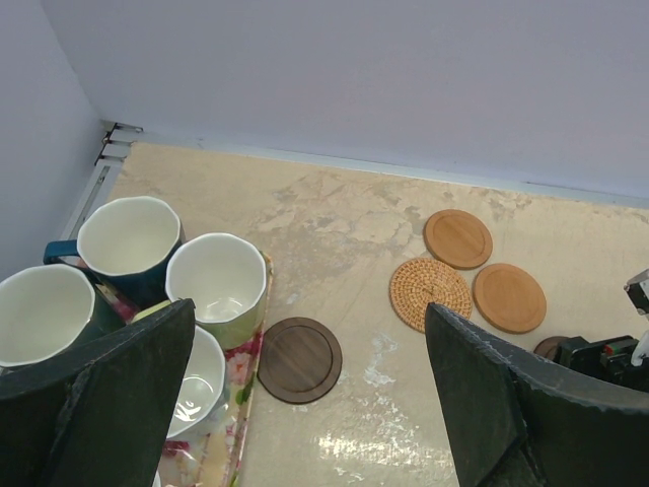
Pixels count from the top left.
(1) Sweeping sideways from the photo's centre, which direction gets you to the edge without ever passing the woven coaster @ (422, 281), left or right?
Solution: Left
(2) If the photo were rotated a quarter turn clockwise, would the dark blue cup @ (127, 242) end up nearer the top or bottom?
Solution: Top
